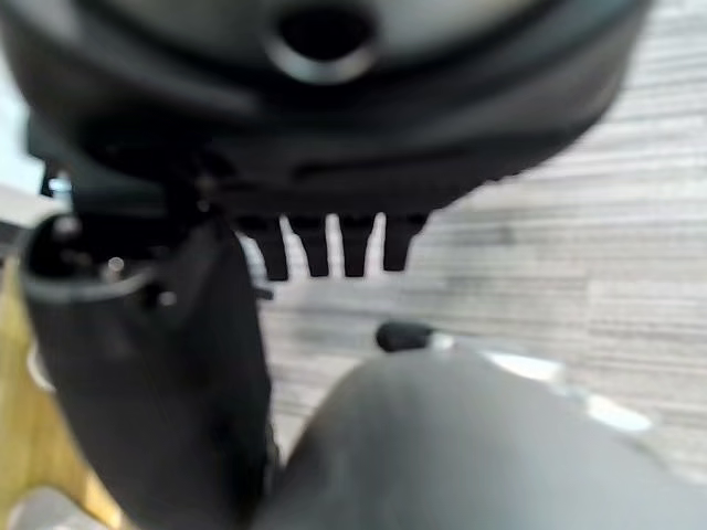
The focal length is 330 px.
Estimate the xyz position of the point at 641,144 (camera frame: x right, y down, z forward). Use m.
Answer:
(0.438, -0.200, 0.496)

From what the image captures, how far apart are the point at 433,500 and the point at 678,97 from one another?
69.2cm

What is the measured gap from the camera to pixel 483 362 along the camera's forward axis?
15.6 centimetres

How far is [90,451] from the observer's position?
77 millimetres

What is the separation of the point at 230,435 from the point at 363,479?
0.039m

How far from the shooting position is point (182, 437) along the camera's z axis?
0.249 ft

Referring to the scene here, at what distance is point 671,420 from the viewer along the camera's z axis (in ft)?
1.462

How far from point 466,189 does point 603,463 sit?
87mm

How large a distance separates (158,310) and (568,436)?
0.117m

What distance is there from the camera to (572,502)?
3.11 inches

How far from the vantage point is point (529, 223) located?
547 mm

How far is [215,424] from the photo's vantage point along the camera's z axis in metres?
0.080

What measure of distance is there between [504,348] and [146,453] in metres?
0.552

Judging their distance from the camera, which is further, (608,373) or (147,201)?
(608,373)

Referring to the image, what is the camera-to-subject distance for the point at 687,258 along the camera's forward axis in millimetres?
458

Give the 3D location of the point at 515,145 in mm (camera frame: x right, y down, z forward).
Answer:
(29, -23, 58)

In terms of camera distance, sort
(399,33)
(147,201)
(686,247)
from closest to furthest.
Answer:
(399,33), (147,201), (686,247)

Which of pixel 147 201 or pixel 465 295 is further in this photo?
pixel 465 295

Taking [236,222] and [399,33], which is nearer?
[399,33]

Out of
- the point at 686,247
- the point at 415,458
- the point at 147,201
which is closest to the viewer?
the point at 147,201

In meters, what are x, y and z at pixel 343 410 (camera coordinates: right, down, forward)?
(-0.003, 0.050, 0.126)

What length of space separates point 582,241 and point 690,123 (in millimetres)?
220

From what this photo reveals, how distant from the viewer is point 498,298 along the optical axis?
549 mm
